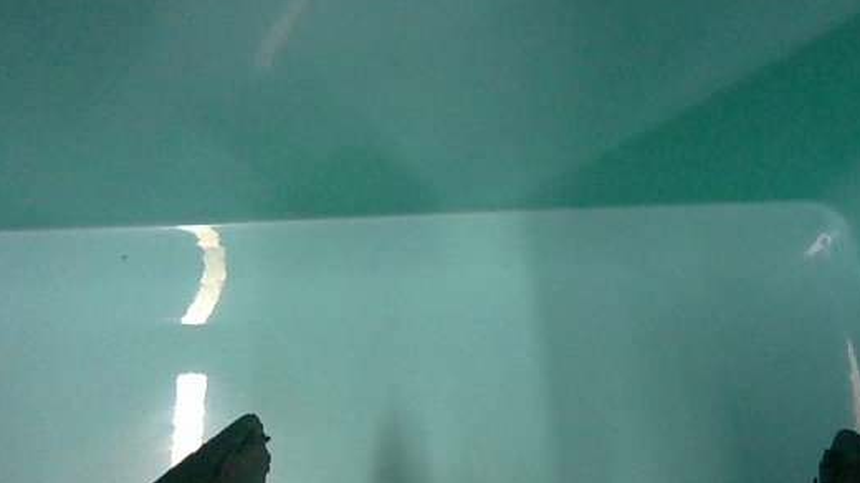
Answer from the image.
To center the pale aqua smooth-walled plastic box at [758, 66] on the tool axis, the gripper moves 1.5 inches right and 1.8 inches up.
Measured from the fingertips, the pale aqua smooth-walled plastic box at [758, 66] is 3.0 inches away.
